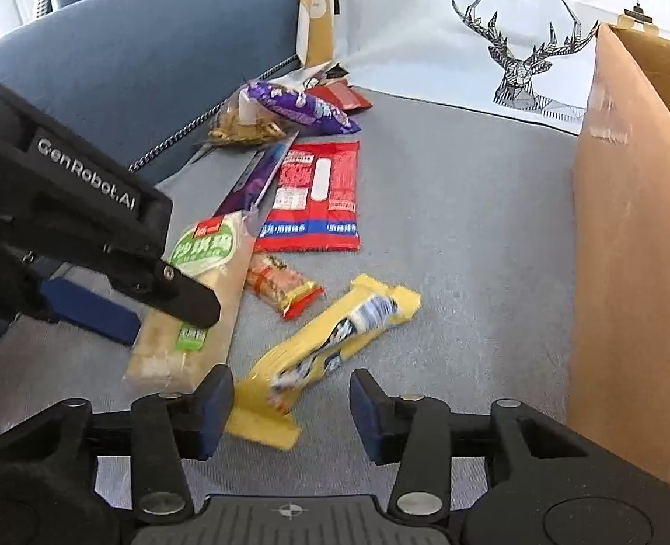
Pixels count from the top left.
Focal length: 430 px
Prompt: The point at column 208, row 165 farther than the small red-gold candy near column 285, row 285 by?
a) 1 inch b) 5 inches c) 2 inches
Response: b) 5 inches

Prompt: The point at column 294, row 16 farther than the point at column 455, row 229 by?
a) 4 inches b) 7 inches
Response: b) 7 inches

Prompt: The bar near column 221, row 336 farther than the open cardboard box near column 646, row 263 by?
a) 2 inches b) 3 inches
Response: b) 3 inches

